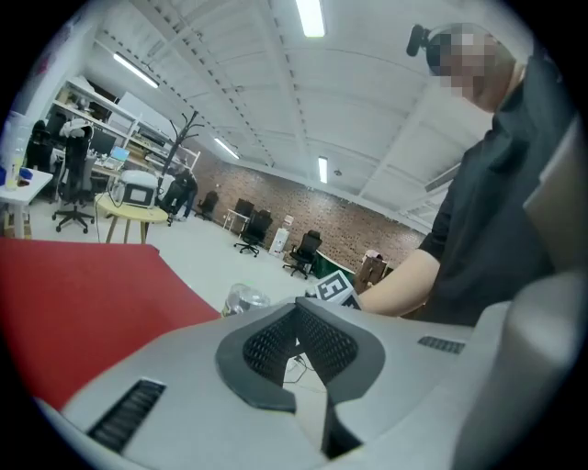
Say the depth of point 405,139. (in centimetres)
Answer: 155.6 centimetres
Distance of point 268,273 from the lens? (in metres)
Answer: 2.748 metres
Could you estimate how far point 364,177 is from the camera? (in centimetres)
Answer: 329.2 centimetres
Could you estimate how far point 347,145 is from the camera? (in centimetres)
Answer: 242.1 centimetres
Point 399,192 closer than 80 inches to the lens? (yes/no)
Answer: no
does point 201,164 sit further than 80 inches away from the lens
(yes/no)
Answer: yes
